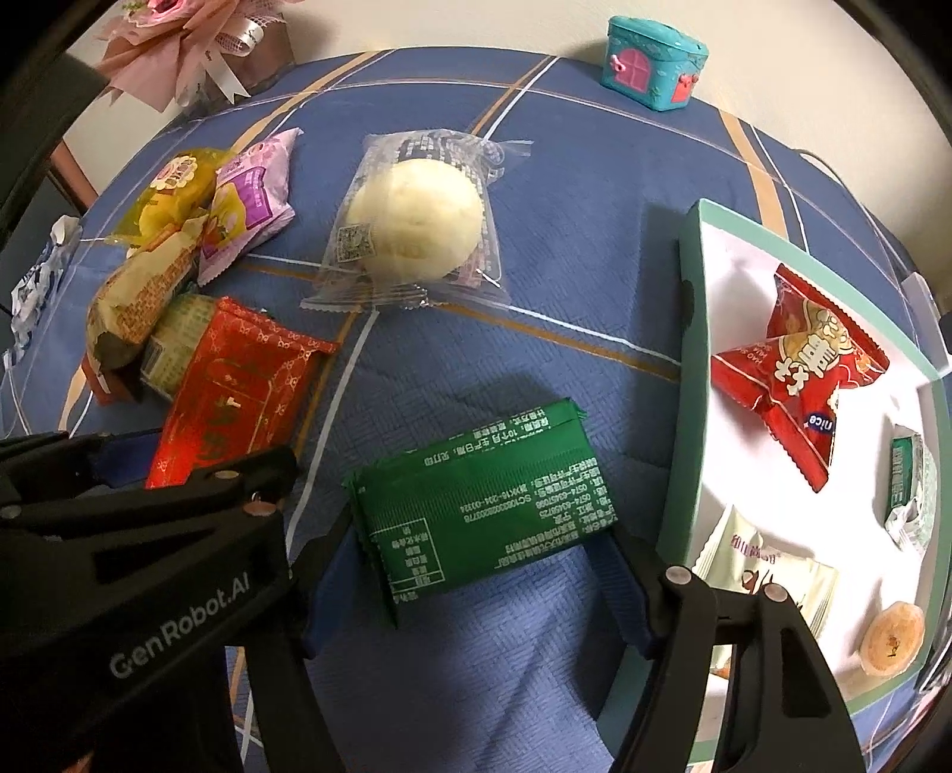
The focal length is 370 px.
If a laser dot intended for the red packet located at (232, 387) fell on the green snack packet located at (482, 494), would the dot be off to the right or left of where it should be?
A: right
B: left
A
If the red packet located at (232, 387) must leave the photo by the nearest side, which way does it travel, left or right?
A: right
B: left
B
